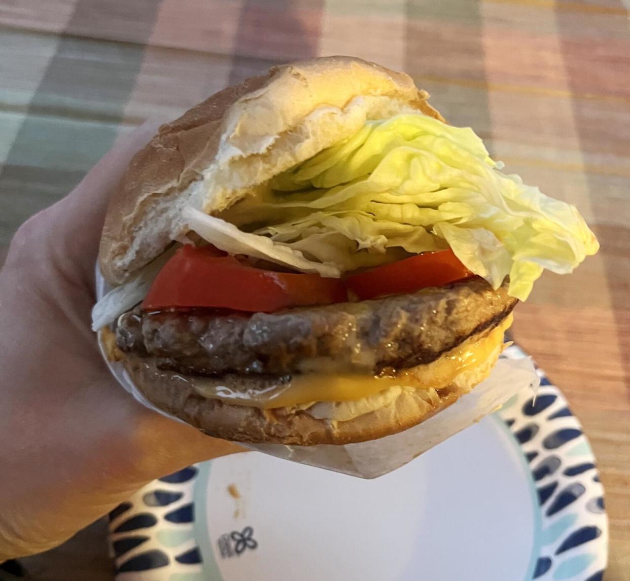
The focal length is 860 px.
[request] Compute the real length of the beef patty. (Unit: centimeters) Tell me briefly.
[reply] 9.5 cm.
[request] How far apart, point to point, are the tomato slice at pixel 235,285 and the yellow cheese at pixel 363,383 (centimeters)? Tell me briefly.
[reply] 4.0 cm or so.
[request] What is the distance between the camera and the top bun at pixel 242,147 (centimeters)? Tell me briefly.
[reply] Somewhere near 21.4 cm.
